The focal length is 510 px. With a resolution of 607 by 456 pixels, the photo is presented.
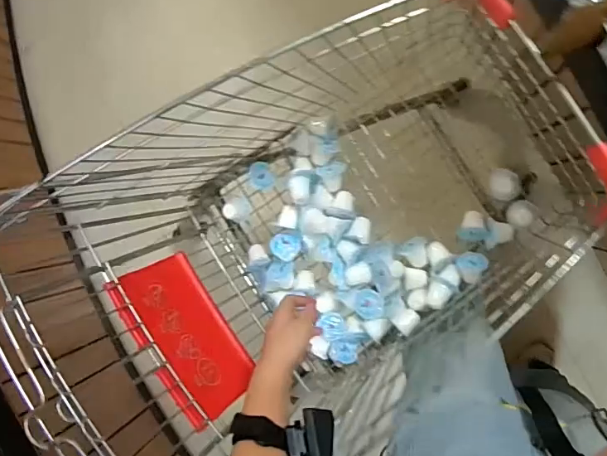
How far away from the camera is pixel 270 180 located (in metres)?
0.862

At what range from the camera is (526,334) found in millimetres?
1080

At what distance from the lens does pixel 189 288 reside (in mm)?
731

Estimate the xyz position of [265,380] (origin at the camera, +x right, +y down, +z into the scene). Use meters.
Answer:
(-0.043, 0.148, 0.489)

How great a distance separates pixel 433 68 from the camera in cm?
77.7

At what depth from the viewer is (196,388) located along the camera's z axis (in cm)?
63.7

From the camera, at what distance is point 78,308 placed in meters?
1.187

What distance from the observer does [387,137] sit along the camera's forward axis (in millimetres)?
808

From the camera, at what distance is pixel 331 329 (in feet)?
2.701

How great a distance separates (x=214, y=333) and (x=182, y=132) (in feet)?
0.929

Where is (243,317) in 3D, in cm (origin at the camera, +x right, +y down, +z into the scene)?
(-10.1, 14.3, 82.1)

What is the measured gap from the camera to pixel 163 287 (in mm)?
699

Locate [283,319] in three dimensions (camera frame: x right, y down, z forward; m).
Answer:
(-0.024, 0.099, 0.554)
